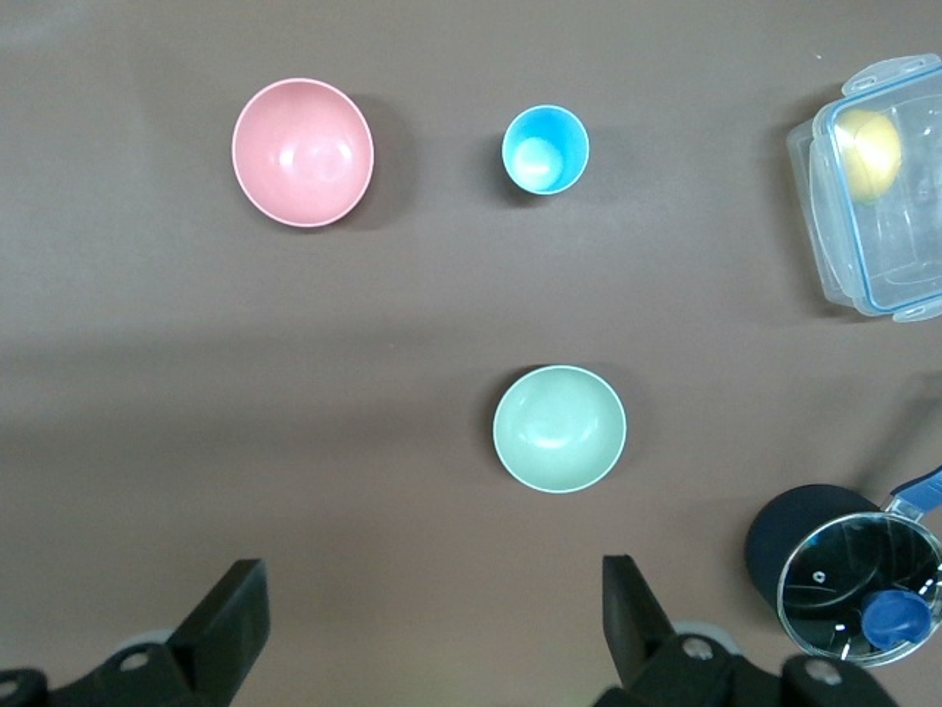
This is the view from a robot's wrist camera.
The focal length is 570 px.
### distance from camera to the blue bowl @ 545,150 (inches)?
The blue bowl @ 545,150 appears at a camera distance of 22.5 in.

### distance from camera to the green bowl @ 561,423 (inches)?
The green bowl @ 561,423 appears at a camera distance of 24.3 in.

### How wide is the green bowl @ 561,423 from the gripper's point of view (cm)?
The green bowl @ 561,423 is roughly 13.7 cm across.

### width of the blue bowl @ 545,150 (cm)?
The span of the blue bowl @ 545,150 from edge to edge is 8.7 cm.

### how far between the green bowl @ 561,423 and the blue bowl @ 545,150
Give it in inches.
The green bowl @ 561,423 and the blue bowl @ 545,150 are 11.2 in apart.

